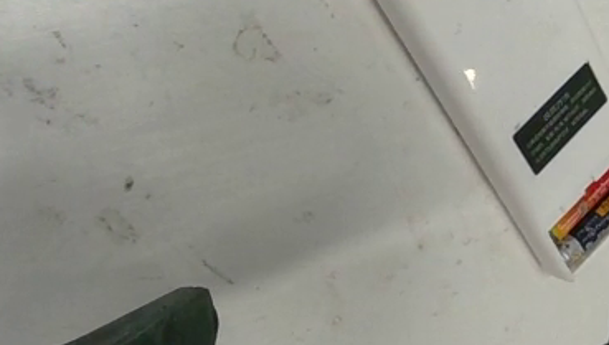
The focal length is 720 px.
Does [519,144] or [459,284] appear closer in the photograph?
[519,144]

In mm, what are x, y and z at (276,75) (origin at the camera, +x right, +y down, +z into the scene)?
(-7, -26, 202)

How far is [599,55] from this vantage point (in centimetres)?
22.1

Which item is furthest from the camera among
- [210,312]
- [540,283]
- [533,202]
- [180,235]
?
[540,283]

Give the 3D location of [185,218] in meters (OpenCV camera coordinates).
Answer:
(-0.031, 0.013, 0.200)

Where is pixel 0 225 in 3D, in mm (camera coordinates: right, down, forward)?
(-71, 13, 184)

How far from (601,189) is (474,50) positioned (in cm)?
7.6

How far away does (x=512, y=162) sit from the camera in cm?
21.7

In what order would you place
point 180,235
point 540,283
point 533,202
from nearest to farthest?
point 180,235
point 533,202
point 540,283

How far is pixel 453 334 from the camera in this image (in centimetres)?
24.3

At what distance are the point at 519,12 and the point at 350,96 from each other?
56 millimetres

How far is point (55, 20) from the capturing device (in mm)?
180

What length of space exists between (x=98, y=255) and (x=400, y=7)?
103mm

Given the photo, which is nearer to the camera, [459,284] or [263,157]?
[263,157]

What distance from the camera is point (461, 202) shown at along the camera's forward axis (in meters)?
0.234

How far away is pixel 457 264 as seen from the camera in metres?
0.238

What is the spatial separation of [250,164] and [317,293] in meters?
0.046

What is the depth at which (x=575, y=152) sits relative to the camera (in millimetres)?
225

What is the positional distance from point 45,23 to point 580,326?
0.211 meters

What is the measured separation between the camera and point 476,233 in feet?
0.783

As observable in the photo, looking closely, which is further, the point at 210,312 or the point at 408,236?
the point at 408,236

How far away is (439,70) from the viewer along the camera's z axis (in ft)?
0.677

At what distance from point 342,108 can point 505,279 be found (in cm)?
9.1
